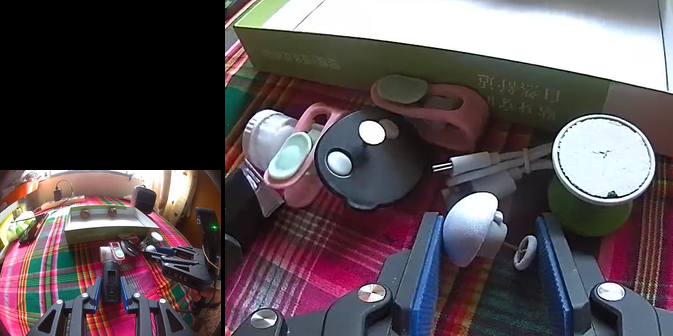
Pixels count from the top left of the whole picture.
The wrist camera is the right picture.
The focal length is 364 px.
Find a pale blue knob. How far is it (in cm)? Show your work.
Pixel: (470, 226)
Endpoints: (462, 197), (481, 257)
Span in pixels = sqrt((481 - 462)^2 + (257 - 197)^2) = 63 px
True span ≈ 2.0 cm
Depth = focal length * true span / span in pixels = 364 * 2.0 / 63 = 11.6 cm
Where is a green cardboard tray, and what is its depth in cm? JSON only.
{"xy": [430, 73], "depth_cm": 14.9}
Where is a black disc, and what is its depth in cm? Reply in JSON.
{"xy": [371, 164], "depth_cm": 13.1}
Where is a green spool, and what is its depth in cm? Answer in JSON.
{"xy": [598, 179], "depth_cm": 10.6}
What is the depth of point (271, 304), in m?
0.11
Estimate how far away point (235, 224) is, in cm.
11.5
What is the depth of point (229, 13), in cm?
25.2
